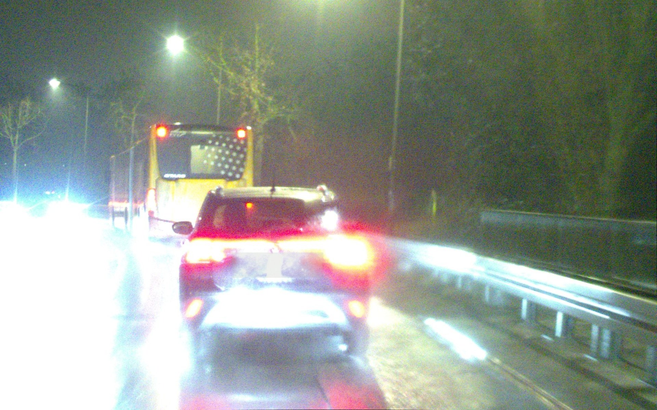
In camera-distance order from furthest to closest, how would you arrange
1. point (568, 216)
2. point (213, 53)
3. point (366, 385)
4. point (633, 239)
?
point (213, 53)
point (568, 216)
point (633, 239)
point (366, 385)

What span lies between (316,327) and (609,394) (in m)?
2.45

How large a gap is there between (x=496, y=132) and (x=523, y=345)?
1709 cm

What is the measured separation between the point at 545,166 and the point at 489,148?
231cm

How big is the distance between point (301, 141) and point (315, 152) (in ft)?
0.47

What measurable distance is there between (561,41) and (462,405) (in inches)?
496

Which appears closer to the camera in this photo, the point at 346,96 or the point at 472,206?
the point at 472,206

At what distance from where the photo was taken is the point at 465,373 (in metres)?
9.57

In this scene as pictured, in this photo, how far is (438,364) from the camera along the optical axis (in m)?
9.93

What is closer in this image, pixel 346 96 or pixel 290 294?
pixel 290 294

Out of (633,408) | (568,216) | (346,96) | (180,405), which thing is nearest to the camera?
(633,408)

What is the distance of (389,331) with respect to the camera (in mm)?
9640

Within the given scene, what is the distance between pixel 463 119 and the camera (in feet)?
103

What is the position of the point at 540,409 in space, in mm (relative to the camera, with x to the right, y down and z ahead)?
(1451, 1400, 7930)

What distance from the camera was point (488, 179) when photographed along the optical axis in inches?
1244

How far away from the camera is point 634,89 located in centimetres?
2018

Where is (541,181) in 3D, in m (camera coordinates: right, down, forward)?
(4.70, -0.41, 25.63)

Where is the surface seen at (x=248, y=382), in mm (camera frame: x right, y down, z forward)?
(-607, 1416, 9195)

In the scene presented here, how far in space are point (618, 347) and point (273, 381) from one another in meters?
2.80

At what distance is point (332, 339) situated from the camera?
9692 millimetres

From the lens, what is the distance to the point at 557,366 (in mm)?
9619

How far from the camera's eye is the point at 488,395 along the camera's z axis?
8.47 m

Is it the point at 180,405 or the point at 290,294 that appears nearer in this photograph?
the point at 180,405
